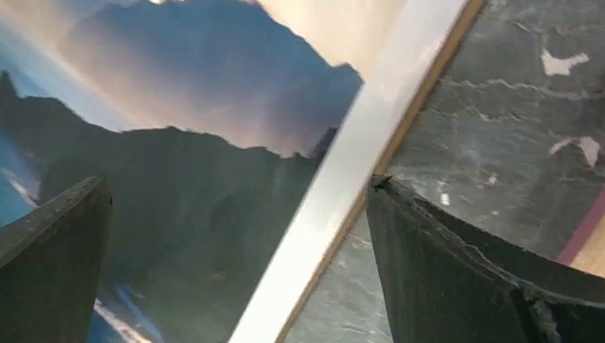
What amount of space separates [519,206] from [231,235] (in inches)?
4.14

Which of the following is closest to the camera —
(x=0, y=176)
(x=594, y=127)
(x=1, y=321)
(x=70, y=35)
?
(x=1, y=321)

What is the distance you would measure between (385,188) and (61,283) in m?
0.080

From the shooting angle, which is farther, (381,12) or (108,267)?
(108,267)

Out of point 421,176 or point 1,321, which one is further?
point 421,176

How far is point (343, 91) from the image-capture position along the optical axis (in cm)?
17.8

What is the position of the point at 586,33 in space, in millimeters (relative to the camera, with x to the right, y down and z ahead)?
(76, -37, 147)

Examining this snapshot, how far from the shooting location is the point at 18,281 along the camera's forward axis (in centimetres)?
8.5

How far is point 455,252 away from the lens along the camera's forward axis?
0.095 meters

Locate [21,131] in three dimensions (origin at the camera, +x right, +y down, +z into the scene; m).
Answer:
(-0.146, -0.020, 0.255)

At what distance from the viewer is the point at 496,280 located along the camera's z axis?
81mm

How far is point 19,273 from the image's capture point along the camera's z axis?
0.281 feet

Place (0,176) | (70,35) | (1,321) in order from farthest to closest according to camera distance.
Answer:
(0,176), (70,35), (1,321)

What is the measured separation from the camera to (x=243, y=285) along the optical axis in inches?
8.44

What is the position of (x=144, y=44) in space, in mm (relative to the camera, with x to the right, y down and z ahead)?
(-66, -53, 210)

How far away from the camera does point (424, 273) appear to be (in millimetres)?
108

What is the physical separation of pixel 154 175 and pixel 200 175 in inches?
0.96

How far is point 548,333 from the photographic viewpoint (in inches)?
2.64

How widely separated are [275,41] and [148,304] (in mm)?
136

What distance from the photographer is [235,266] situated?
214 millimetres

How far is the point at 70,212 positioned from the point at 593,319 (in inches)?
3.74

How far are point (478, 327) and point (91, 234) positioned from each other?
0.293 ft
